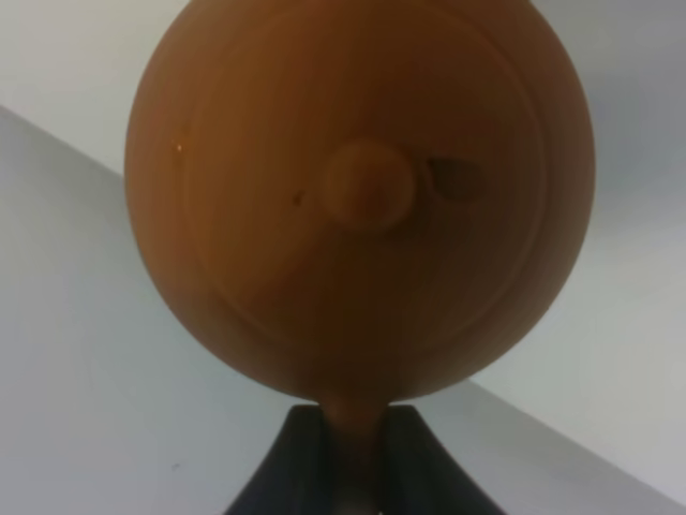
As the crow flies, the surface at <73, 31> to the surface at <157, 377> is 155 millimeters.
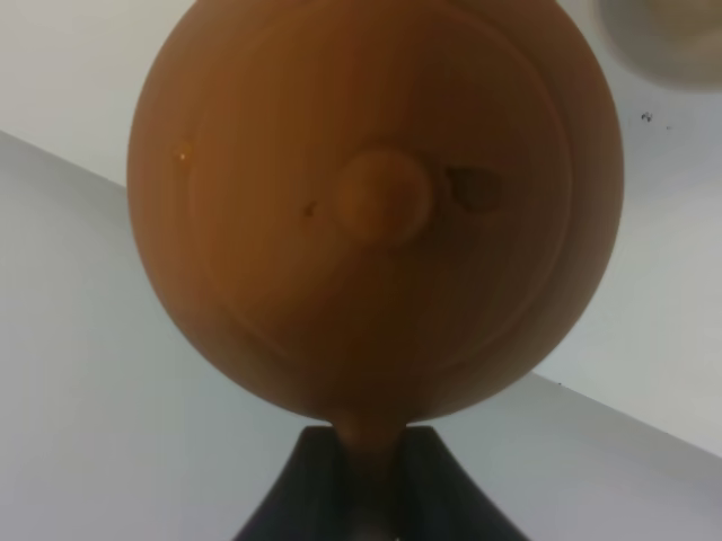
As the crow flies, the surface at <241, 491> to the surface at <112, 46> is 231 millimeters.
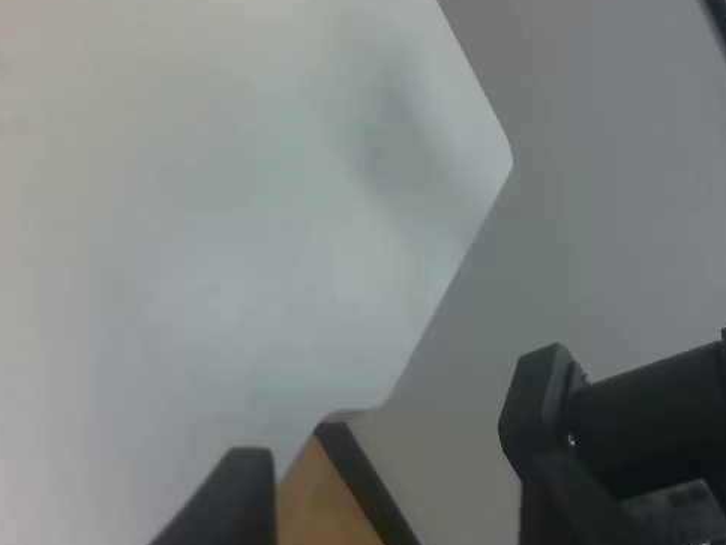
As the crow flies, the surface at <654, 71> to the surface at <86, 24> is 763 millimeters.
